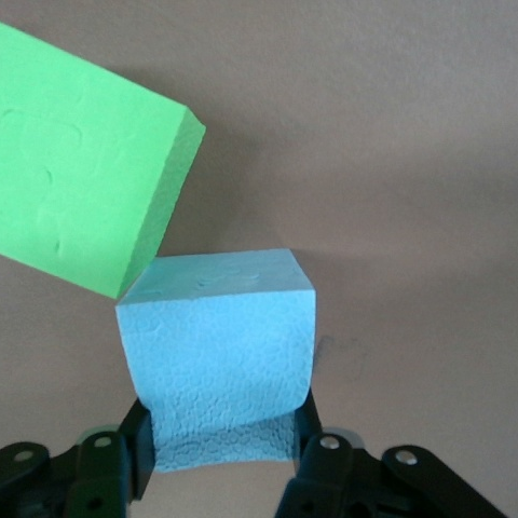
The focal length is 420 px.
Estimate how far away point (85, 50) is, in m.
0.16
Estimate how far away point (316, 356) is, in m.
0.20
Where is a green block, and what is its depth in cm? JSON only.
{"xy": [60, 166], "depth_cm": 11.5}
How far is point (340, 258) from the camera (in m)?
0.18
